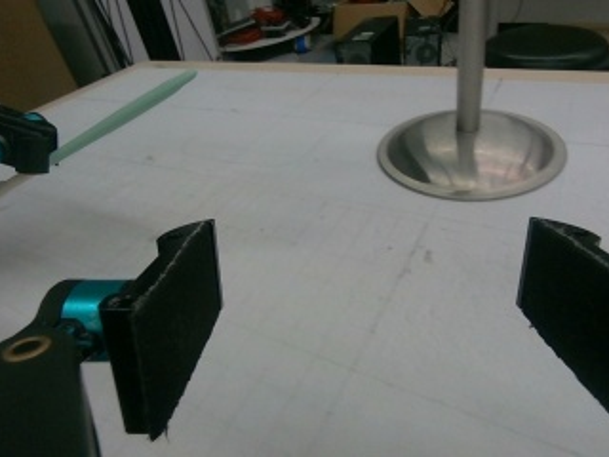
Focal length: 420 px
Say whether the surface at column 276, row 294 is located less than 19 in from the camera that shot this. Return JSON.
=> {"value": true}
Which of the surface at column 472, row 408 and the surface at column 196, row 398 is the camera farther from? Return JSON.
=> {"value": "surface at column 196, row 398"}
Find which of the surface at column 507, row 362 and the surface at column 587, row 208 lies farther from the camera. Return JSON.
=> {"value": "surface at column 587, row 208"}
